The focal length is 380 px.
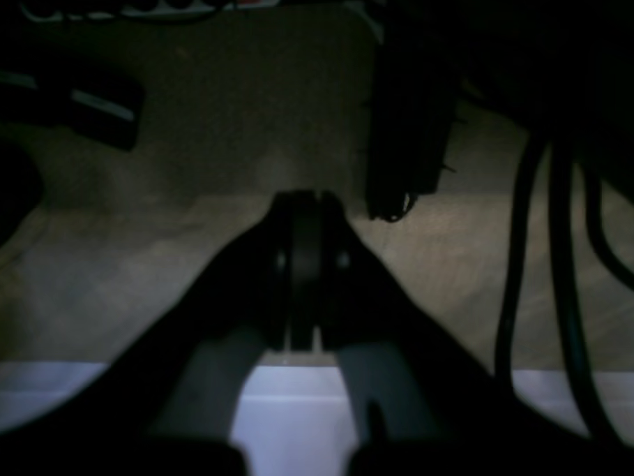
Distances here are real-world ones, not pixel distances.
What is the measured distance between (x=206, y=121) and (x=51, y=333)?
79.5 cm

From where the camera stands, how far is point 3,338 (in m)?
1.013

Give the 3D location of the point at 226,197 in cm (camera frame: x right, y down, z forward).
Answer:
(-18.2, -8.1, 74.6)

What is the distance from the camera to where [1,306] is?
93.2 centimetres

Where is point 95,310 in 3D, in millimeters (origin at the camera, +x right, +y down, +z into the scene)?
(-573, 187, 945)

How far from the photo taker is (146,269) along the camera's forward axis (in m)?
0.863

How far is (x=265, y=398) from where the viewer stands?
103.0 centimetres

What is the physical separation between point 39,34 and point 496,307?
1080 millimetres

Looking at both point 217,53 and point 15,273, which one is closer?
point 217,53

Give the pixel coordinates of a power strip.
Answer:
[157,2]

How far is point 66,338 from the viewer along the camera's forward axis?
1.016 meters

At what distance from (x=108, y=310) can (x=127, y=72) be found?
2.041 ft

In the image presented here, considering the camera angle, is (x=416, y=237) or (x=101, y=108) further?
(x=416, y=237)

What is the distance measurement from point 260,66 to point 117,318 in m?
0.746

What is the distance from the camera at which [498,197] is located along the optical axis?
30.79 inches

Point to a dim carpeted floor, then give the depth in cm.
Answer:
(234, 125), 65.7 cm

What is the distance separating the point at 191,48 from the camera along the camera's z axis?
581 mm

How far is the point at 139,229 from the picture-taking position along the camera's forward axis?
79.1 centimetres
